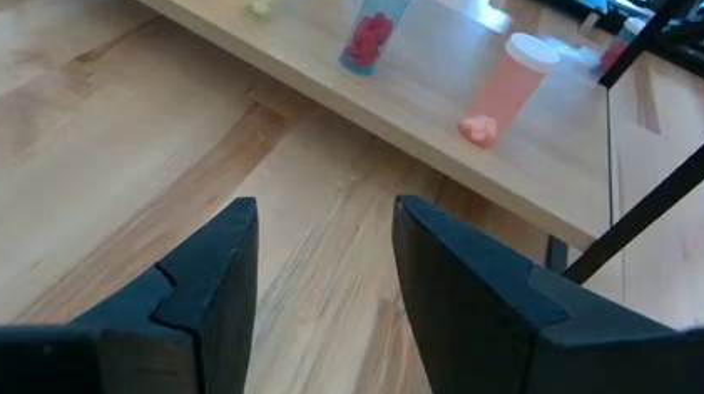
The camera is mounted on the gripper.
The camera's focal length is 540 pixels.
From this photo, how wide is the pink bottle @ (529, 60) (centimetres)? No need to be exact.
2cm

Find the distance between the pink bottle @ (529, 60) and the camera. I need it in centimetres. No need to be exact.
27cm

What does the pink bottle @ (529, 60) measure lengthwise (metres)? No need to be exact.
0.06m

